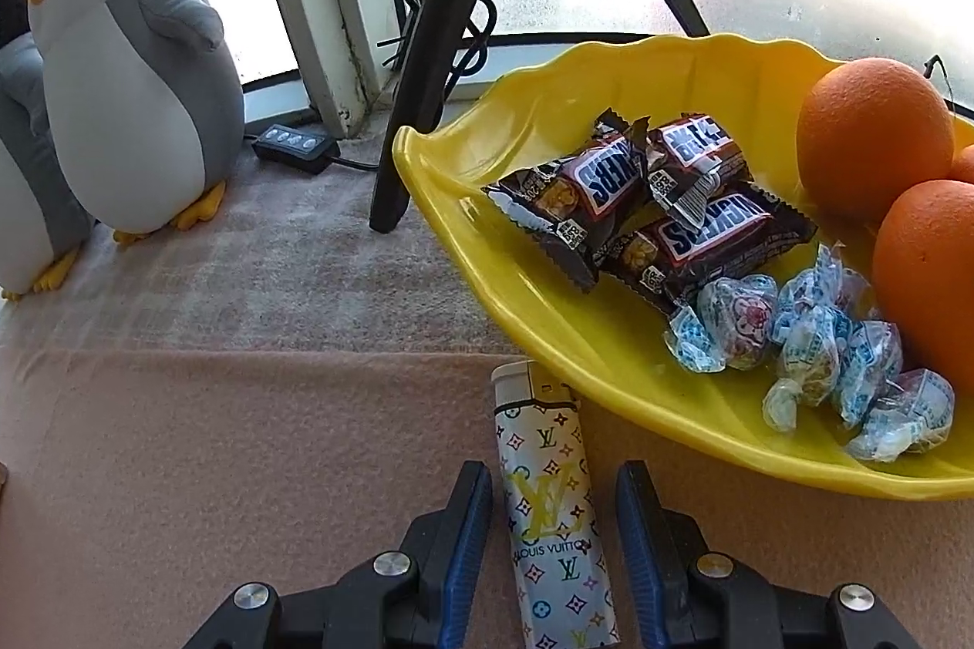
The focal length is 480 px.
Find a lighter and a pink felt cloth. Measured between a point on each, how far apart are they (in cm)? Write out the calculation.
Lighter: pixel (554, 534), depth ~ 11.2 cm
Pink felt cloth: pixel (242, 472), depth ~ 13.1 cm
Offset across the image ~ 10.4 cm
Depth offset = 13.1 - 11.2 = 1.9 cm
Straight-line distance = sqrt(offset across the image**2 + depth offset**2) = sqrt(10.4**2 + 1.9**2) = 10.6 cm
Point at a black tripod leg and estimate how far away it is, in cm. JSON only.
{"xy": [435, 48], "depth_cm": 14.0}
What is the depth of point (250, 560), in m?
0.116
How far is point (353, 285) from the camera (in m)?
0.174
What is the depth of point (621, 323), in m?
0.138
